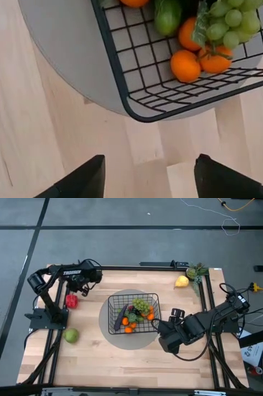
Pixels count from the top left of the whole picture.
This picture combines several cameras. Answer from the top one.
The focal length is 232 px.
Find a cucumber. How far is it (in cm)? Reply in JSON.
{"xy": [167, 12], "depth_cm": 28.6}
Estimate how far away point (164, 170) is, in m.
0.352
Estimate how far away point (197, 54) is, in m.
0.314
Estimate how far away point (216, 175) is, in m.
0.086
